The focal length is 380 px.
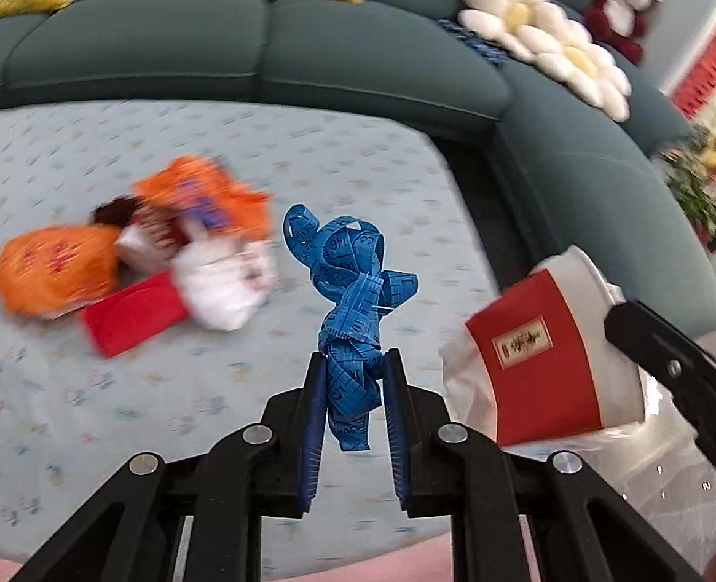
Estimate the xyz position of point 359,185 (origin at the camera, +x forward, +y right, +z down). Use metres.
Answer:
(0.459, 0.002, -0.131)

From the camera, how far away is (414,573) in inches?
9.66

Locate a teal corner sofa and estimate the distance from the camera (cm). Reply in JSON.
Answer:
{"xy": [260, 42], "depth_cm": 73.4}

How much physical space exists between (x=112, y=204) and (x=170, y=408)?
20.7 centimetres

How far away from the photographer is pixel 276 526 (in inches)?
9.79

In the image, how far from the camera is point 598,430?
13.1cm

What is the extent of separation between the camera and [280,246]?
381 millimetres

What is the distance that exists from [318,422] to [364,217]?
0.358 metres

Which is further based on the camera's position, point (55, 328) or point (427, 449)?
point (55, 328)

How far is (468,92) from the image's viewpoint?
902 millimetres

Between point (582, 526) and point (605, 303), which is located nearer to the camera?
point (582, 526)

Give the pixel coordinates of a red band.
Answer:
(538,356)

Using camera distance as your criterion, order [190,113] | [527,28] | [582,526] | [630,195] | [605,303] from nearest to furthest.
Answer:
1. [582,526]
2. [605,303]
3. [190,113]
4. [630,195]
5. [527,28]

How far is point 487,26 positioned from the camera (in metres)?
1.088

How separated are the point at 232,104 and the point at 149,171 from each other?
17.3 centimetres

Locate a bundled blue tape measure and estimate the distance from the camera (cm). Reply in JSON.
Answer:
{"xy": [349, 270], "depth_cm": 13.3}

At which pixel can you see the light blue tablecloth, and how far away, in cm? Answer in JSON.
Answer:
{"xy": [44, 387], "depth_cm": 23.4}

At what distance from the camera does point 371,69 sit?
812 millimetres

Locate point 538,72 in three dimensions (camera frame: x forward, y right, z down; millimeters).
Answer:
(1087, 661, -777)

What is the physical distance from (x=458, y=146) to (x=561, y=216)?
2.200 feet

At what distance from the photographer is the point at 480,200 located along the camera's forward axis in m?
1.234
